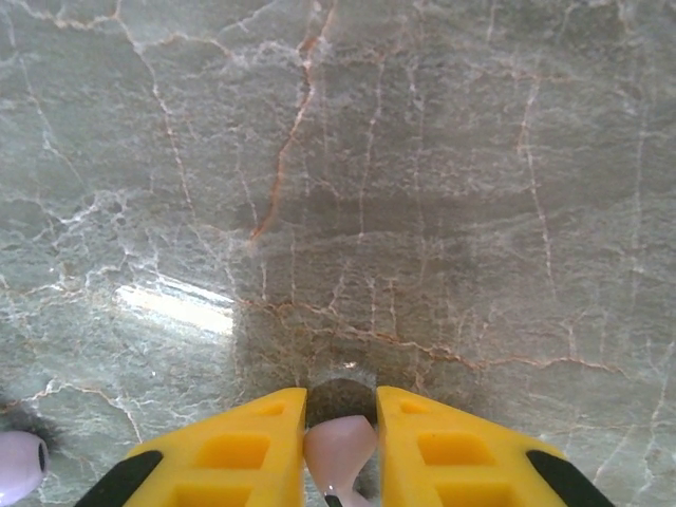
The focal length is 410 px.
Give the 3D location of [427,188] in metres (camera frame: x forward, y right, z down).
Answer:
(0.076, 0.016, -0.011)

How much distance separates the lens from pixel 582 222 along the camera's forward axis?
7.7 centimetres

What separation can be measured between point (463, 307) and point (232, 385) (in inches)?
2.09

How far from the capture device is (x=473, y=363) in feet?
0.290

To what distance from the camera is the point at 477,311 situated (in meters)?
0.084

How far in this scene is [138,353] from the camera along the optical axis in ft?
0.296

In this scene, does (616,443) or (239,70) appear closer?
(239,70)

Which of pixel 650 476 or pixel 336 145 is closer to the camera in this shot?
pixel 336 145

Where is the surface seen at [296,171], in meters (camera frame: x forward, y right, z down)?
(0.076, -0.008, -0.014)

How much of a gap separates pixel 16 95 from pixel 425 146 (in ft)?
0.240

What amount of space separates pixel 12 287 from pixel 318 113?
0.241ft

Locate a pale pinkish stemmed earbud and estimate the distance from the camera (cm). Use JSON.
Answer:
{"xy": [341, 443], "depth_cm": 8.9}

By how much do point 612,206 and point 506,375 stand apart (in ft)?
0.133

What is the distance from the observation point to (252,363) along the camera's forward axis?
90mm

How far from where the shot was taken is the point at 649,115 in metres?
0.071

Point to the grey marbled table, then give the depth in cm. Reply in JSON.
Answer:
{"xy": [421, 158], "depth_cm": 7.4}

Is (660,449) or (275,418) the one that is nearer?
(275,418)

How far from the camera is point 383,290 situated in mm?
83

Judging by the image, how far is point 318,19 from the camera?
67 millimetres
